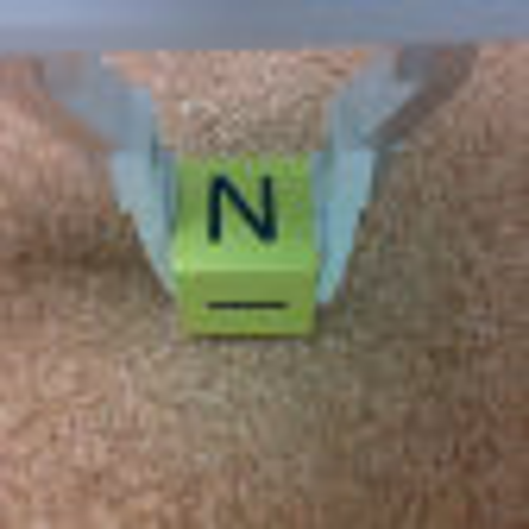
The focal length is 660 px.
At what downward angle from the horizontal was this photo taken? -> Around 59 deg
